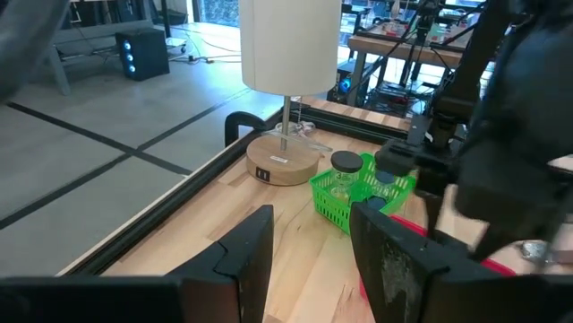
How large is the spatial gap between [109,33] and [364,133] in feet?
12.056

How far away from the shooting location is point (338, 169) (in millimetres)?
412

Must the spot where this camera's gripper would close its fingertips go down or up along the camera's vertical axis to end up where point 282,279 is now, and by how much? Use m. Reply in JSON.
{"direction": "down", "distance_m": 0.125}

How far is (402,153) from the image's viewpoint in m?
0.257

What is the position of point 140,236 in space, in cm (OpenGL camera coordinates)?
(-20.3, -9.8, -39.4)

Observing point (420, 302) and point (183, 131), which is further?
point (183, 131)

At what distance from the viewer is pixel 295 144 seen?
1.902 feet

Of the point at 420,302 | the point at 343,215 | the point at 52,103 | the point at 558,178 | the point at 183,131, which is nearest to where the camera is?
the point at 420,302

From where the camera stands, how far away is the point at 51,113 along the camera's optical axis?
253.7 cm

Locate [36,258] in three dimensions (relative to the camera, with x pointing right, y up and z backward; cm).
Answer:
(-116.2, -43.5, -132.2)

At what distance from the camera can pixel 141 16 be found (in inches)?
142.51

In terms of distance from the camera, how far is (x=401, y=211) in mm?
485

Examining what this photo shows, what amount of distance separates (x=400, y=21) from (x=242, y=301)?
2.447 metres

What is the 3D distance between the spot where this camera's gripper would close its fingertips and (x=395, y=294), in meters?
0.043

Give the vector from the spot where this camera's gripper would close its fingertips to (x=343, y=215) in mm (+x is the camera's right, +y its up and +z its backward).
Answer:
(70, -56, -313)

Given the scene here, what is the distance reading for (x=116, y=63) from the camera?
3763 mm

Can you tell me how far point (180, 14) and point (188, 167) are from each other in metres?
3.964

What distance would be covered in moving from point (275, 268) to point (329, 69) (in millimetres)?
300

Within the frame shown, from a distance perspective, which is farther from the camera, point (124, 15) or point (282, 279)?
point (124, 15)

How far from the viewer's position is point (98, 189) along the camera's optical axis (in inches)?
68.72

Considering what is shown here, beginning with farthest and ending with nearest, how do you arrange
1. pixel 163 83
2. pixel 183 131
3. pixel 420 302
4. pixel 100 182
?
pixel 163 83, pixel 183 131, pixel 100 182, pixel 420 302

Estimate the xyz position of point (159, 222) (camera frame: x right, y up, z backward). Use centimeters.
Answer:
(-18.7, -8.4, -42.1)

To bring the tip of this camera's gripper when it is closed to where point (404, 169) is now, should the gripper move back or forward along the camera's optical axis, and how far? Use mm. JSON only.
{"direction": "forward", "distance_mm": 140}

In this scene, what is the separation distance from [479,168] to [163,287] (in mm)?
218

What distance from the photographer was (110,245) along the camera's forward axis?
36.6cm

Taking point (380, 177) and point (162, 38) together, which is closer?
point (380, 177)

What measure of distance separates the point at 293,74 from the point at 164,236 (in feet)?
0.961
